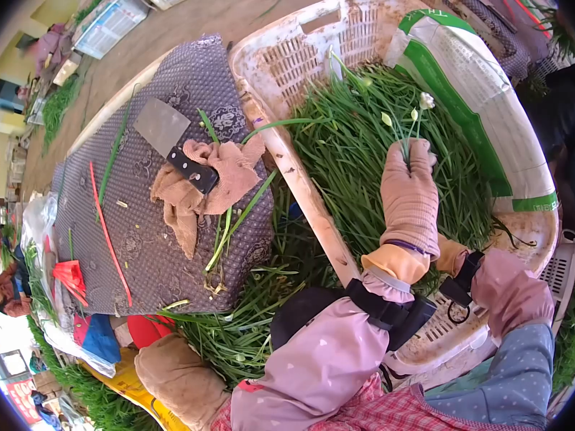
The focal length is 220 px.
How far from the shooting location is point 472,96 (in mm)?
288

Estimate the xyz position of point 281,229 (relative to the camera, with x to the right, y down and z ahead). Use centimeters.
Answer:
(-1.3, 3.3, 50.9)

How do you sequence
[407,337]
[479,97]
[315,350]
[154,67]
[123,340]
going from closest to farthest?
[315,350]
[407,337]
[479,97]
[154,67]
[123,340]

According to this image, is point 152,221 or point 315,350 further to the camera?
point 152,221

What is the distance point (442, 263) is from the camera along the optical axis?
0.315 m

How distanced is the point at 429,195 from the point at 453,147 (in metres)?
0.397

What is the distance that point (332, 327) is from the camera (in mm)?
180

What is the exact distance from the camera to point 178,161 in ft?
0.863

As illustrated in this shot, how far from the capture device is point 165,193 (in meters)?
0.258

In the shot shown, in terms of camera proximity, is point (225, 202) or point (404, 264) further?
point (225, 202)

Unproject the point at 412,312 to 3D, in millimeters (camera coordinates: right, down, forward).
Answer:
(132, 104, 192)

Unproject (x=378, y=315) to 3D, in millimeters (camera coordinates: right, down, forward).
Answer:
(84, 94, 179)

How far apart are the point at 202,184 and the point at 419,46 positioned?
0.563m

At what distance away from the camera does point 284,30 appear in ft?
1.028

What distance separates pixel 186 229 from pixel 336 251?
0.206 meters

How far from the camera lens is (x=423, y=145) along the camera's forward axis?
217 mm

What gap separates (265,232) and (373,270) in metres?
0.162

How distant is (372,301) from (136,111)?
0.505 meters

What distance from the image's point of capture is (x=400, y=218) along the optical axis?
0.646ft

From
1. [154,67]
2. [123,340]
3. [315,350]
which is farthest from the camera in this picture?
[123,340]

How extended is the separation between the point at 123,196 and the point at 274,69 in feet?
1.350

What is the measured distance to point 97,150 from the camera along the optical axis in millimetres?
357

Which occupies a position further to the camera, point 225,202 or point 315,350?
point 225,202
